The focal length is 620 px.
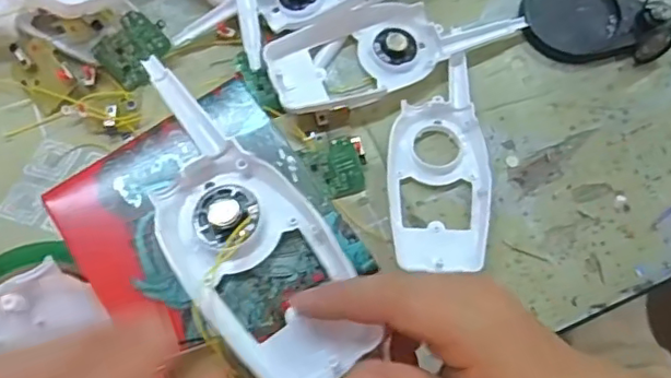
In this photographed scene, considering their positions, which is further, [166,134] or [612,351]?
[612,351]

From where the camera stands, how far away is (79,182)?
0.935 ft

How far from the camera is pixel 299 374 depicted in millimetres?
240

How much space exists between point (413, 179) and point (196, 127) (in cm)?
14.9

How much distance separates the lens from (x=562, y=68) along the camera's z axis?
0.409 m

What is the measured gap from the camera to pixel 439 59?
0.398m

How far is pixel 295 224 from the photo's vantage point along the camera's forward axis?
270 millimetres

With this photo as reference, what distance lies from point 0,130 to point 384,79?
0.800 feet

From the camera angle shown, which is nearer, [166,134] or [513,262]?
[166,134]

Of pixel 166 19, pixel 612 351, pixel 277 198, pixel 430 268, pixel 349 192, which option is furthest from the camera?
pixel 612 351

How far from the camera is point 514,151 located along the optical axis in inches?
15.26

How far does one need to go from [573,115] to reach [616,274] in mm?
105

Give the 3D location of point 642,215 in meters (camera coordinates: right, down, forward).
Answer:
(0.185, 0.016, 0.372)

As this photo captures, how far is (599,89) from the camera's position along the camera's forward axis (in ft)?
1.324

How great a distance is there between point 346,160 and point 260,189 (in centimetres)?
10.7

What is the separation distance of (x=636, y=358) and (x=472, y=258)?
0.232 m

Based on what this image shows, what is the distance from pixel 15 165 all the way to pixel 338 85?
0.676ft

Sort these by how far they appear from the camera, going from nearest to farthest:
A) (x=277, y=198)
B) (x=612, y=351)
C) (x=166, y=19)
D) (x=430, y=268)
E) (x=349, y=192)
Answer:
(x=277, y=198) → (x=430, y=268) → (x=349, y=192) → (x=166, y=19) → (x=612, y=351)

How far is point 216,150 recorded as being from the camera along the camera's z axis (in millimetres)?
276

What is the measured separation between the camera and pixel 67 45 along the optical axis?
401 millimetres

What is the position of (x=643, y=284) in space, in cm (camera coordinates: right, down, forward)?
(17.9, 5.6, 35.7)

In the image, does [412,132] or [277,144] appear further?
[412,132]

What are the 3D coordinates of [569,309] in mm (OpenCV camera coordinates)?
(133, 69, 349)
